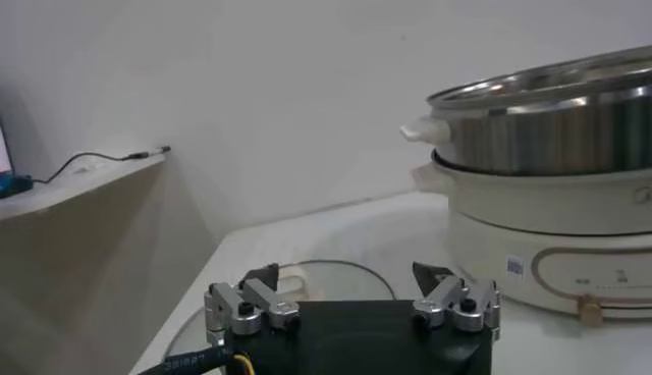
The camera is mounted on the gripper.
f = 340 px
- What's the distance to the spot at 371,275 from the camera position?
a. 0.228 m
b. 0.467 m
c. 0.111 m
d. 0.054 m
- b
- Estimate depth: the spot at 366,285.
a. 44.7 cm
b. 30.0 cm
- a
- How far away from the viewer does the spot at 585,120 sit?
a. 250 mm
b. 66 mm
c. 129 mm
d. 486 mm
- a
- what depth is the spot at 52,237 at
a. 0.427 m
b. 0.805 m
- b
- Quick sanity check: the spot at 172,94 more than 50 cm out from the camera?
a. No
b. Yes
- b
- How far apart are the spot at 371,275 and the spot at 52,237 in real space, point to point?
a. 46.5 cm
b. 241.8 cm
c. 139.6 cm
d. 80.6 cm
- d
